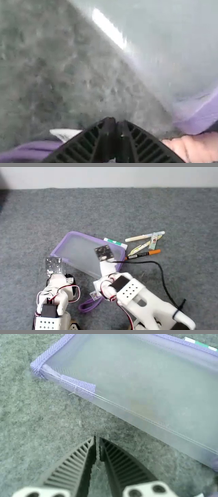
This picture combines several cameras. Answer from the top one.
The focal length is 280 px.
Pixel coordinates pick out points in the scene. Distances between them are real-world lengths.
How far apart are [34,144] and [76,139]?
0.214 ft

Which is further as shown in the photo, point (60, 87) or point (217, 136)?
point (60, 87)

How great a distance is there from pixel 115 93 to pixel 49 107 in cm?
4.1

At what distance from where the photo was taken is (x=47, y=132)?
0.552 feet

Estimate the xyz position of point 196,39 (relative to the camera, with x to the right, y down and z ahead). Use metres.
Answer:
(0.046, -0.022, 0.142)

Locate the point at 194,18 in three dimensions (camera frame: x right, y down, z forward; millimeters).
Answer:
(45, -34, 142)

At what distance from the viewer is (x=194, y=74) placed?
0.473 ft

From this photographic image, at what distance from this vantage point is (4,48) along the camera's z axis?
6.70 inches

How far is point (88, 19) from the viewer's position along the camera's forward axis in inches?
6.15

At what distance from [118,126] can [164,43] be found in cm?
5.2

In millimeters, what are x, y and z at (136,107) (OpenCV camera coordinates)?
(16, 15, 154)

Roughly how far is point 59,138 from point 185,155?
7.3cm

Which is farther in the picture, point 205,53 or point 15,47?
point 15,47

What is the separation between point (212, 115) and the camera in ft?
0.44

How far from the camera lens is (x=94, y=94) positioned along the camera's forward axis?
159 mm

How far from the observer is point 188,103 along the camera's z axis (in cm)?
14.6

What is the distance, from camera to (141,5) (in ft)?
0.49

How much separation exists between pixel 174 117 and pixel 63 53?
72 millimetres

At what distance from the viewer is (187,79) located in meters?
0.14

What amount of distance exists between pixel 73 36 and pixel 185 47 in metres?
0.06

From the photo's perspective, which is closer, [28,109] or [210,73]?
[210,73]
